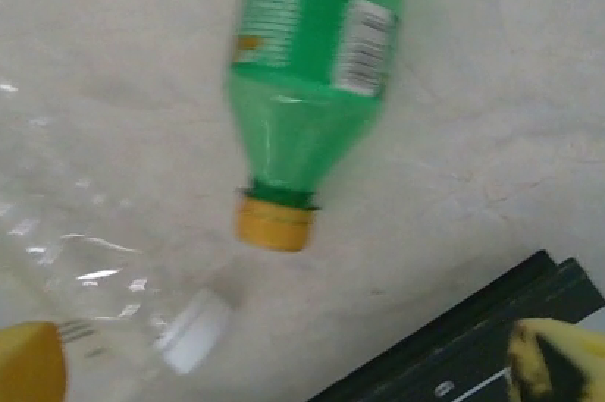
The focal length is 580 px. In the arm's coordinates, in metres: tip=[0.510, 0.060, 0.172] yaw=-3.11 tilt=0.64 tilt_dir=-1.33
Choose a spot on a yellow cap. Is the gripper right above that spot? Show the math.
Yellow cap: at (276, 220)
Spot straight below the gripper: (344, 275)
Offset right in the picture ≈ -0.019 m
Offset up in the picture ≈ 0.023 m
Picture right, in the arm's axes = (cos(yaw), sin(yaw)) = (cos(-3.11), sin(-3.11)) = (-1.000, -0.032)
Picture up, in the arm's axes = (-sin(yaw), cos(yaw)) = (0.032, -1.000)
Move = offset right × picture right + offset up × picture up = -0.019 × (-1.000, -0.032) + 0.023 × (0.032, -1.000) = (0.020, -0.022) m
Goal = tip + move = (0.510, 0.060) + (0.020, -0.022) = (0.530, 0.038) m
Distance to move = √(0.020² + (-0.022)²) = 0.030 m
Lined up (within 0.02 m)? 0.030 ≥ 0.02, so no
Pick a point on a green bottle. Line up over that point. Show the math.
Green bottle: at (320, 59)
Spot straight below the gripper: (344, 275)
Offset right in the picture ≈ -0.002 m
Offset up in the picture ≈ 0.074 m
Picture right, in the arm's axes = (cos(yaw), sin(yaw)) = (cos(-3.11), sin(-3.11)) = (-1.000, -0.032)
Picture up, in the arm's axes = (-sin(yaw), cos(yaw)) = (0.032, -1.000)
Move = offset right × picture right + offset up × picture up = -0.002 × (-1.000, -0.032) + 0.074 × (0.032, -1.000) = (0.004, -0.074) m
Goal = tip + move = (0.510, 0.060) + (0.004, -0.074) = (0.514, -0.014) m
Distance to move = √(0.004² + (-0.074)²) = 0.074 m
Lined up before moving (within 0.02 m)? 0.074 ≥ 0.02, so no
